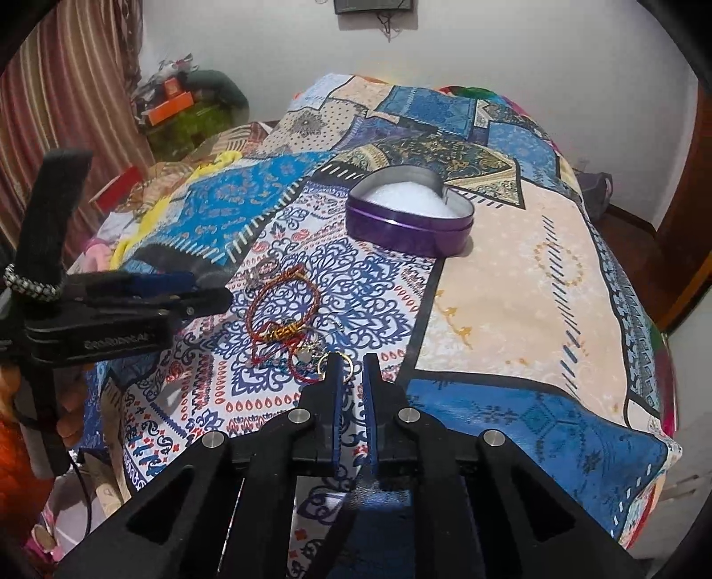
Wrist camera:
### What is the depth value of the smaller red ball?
I can't answer that: there isn't a smaller red ball in the photo.

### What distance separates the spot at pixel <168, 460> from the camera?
Estimated at 0.097 meters.

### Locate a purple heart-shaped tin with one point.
<410, 222>

